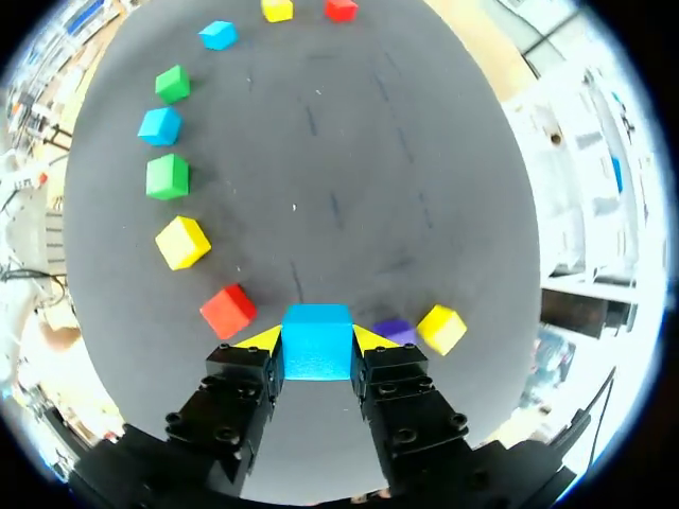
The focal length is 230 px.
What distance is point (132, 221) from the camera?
0.166 m

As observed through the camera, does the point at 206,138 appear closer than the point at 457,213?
Yes

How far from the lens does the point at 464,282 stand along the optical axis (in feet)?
0.655

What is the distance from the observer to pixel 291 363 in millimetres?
87

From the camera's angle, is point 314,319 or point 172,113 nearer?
point 314,319

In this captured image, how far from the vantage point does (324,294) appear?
0.185m

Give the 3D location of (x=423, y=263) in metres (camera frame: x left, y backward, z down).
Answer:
(-0.092, -0.194, 0.016)

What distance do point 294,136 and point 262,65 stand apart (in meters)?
0.106

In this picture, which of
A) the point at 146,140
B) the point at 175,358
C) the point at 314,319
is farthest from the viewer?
the point at 175,358

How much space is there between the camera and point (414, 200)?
0.630 ft

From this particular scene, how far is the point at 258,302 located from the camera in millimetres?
180

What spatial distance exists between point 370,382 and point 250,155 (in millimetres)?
187

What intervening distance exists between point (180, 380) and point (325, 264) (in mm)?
202

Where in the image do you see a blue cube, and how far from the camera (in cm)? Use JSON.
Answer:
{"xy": [317, 358], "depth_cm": 8.7}

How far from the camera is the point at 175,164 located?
147mm

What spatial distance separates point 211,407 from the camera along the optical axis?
0.047 m

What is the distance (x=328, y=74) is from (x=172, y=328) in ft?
0.986

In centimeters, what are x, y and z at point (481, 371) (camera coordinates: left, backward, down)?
(-20.8, -20.8, 16.6)
